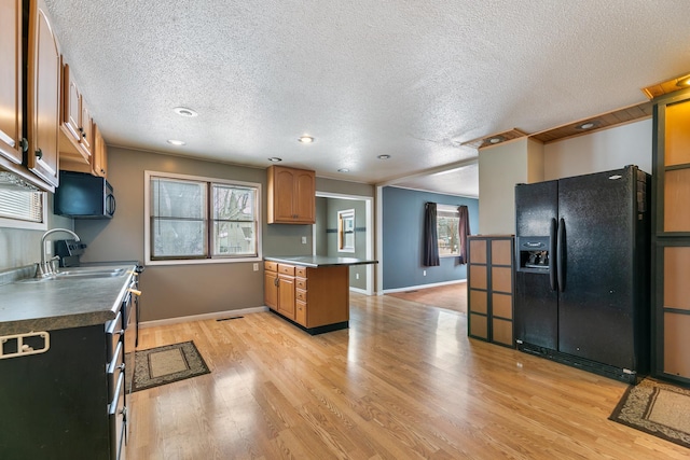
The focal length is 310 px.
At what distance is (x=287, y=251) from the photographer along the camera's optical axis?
5.23m

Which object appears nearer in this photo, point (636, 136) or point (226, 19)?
point (226, 19)

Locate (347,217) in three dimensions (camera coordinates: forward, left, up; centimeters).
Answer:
(730, -6, 31)

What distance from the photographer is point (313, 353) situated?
3.15 meters

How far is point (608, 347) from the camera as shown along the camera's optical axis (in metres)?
2.58

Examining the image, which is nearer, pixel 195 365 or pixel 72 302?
pixel 72 302

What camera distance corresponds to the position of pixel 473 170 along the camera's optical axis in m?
5.30

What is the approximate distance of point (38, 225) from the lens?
7.90ft

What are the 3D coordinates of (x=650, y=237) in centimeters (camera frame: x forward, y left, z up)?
(261, -260, -6)

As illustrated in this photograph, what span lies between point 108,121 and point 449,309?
5.19 m

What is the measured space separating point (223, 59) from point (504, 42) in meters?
1.76

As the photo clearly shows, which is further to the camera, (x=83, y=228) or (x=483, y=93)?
(x=83, y=228)

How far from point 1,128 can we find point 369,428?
2233 millimetres

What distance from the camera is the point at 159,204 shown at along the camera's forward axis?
13.8 ft

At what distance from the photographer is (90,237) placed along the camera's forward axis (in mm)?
3697

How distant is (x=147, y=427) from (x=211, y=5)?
2.49 m

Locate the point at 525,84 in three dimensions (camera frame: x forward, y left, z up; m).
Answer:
(2.35, -1.39, 1.12)

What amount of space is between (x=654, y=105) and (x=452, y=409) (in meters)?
2.97

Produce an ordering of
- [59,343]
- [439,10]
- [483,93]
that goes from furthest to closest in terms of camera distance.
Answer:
[483,93] > [439,10] > [59,343]

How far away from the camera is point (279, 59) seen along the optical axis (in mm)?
2021

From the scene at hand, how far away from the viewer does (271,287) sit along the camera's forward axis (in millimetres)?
4703

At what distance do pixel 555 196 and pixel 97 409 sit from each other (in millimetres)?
3574

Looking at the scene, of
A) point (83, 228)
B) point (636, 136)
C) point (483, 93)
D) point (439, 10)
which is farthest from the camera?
point (83, 228)
